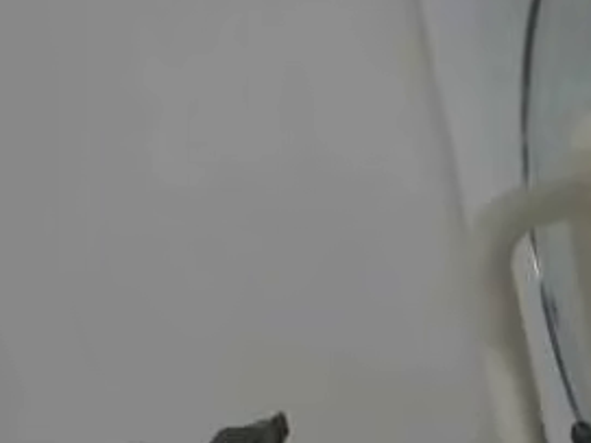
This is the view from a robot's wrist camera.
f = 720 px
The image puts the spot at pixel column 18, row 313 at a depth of 521 mm.
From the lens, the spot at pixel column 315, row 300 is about 516 mm away.
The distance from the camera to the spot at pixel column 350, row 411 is 524 mm.
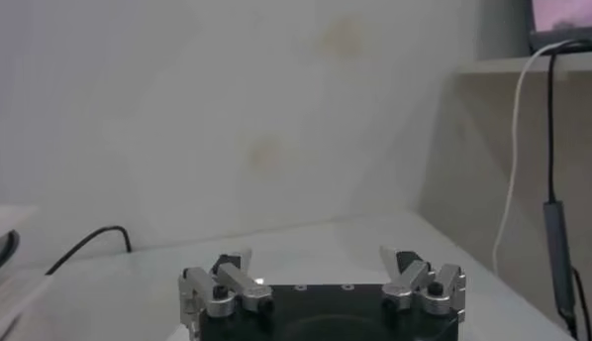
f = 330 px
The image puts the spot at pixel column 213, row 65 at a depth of 522 mm.
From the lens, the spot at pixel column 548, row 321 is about 335 mm away.
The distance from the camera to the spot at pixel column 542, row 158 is 633 mm.
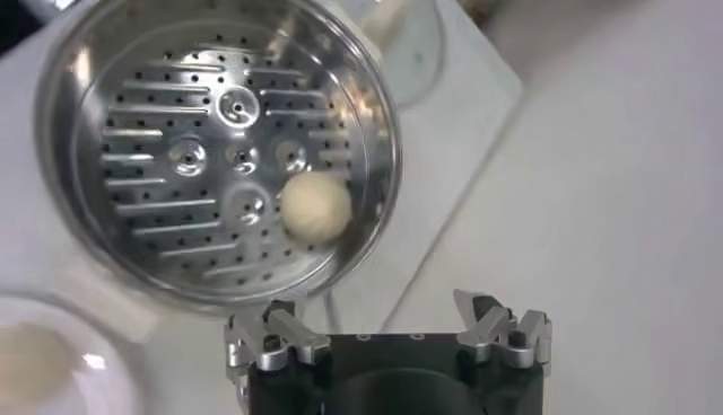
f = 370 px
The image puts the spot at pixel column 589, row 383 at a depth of 310 mm.
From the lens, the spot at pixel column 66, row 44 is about 270 mm away.
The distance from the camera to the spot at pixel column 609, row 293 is 352 mm.
